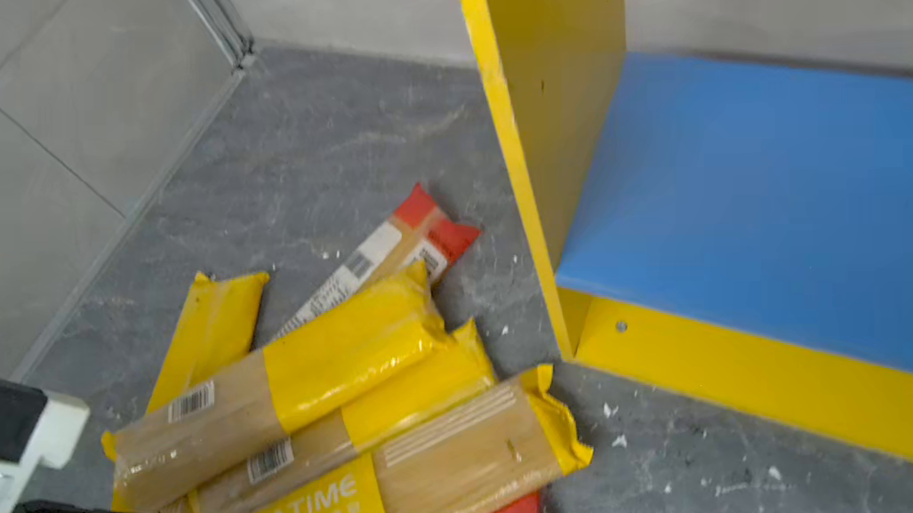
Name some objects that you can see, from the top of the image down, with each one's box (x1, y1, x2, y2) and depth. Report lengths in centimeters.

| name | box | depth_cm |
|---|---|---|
| red noodle package | [275, 184, 480, 338] | 57.7 |
| yellow noodle package | [103, 262, 448, 511] | 48.7 |

